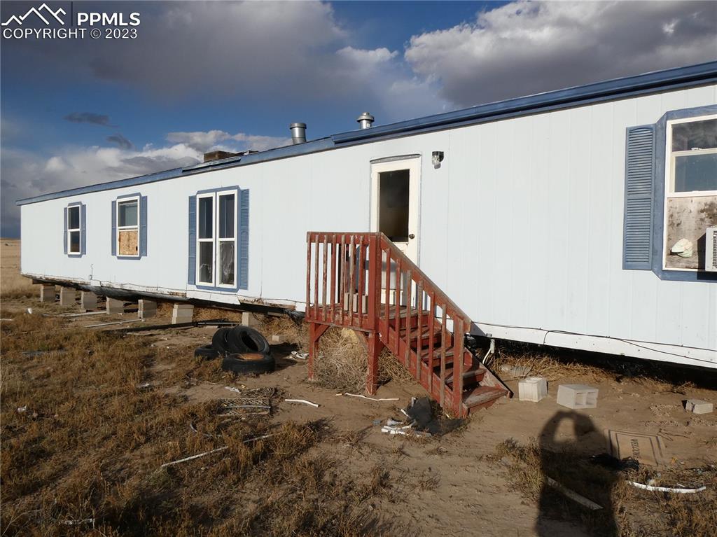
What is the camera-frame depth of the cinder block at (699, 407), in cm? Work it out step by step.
Edge pixels: (685, 404), (713, 410)
True size parallel to the image plane ≈ 30.2 cm
Size in pixels = √((713 - 685)² + (410 - 404)²) = 29 px
Focal length ≈ 500 px
Depth = focal length × true size / size in pixels = 500 × 30.2 / 29 = 520.7 cm
